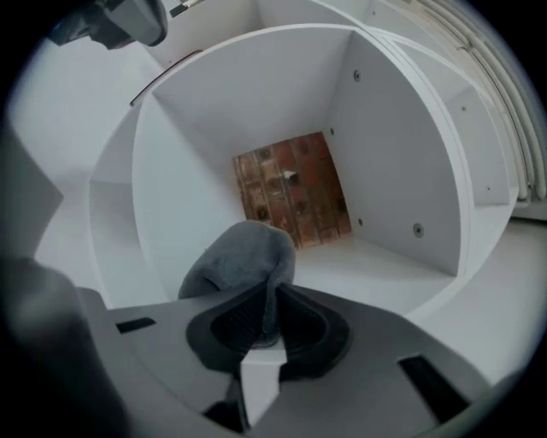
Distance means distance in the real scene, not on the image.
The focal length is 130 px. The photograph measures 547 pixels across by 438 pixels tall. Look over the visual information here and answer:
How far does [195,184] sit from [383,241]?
0.280 m

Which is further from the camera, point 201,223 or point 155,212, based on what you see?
point 201,223

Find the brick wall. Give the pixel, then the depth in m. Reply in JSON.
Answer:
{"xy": [291, 189], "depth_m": 0.367}

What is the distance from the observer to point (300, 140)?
350 millimetres

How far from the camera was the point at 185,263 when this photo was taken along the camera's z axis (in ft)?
0.374

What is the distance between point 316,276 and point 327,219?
0.778ft

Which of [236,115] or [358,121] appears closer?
[358,121]

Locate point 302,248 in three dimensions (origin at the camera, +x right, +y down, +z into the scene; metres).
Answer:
(0.084, 0.089, 0.377)

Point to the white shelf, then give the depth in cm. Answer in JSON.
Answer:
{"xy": [385, 269], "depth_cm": 10.9}

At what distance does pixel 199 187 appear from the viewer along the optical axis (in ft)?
0.547

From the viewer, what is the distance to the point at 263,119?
0.192m

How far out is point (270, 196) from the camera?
37.7cm

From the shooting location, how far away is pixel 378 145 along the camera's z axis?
115mm

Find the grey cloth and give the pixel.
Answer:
(241, 257)

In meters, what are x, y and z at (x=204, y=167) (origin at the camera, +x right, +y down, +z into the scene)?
(-0.114, -0.084, 0.185)

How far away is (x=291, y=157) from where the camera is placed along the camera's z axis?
359 millimetres

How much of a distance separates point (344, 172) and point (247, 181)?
0.895 ft

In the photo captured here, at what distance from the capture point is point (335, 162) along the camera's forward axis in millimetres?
256

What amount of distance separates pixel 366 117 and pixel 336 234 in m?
0.308

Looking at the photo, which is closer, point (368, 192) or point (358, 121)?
point (358, 121)
